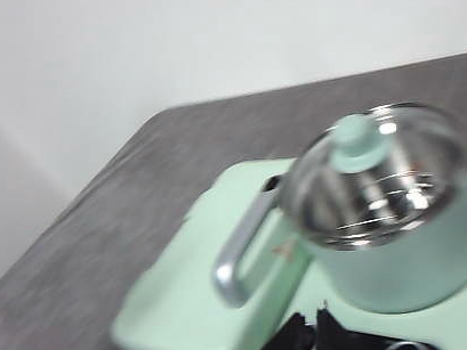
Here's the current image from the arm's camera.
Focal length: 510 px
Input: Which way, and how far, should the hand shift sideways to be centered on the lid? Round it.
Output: right 5 centimetres
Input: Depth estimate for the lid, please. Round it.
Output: 39 centimetres
